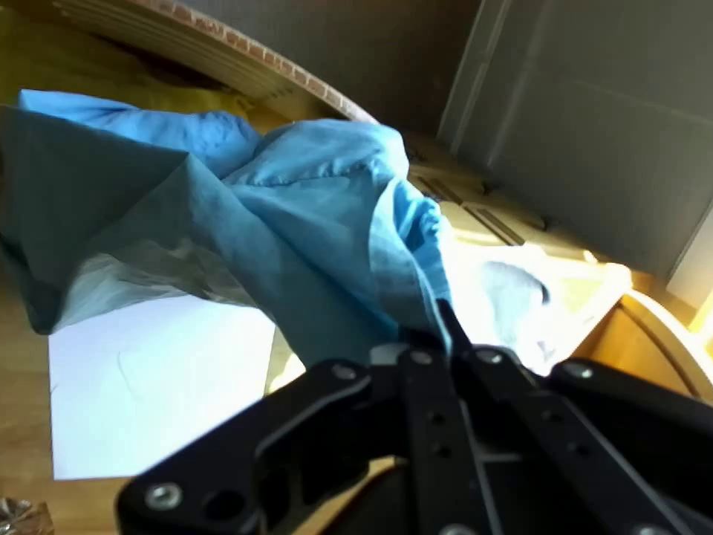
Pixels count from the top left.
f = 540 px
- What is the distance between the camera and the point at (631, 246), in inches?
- 31.7 inches
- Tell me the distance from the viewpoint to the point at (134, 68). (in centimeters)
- 71.3 centimeters
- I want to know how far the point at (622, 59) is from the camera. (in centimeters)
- 86.6 centimeters
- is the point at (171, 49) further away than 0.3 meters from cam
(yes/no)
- yes
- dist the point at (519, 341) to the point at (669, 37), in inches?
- 20.8 inches
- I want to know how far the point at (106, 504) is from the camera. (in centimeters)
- 62.5 centimeters
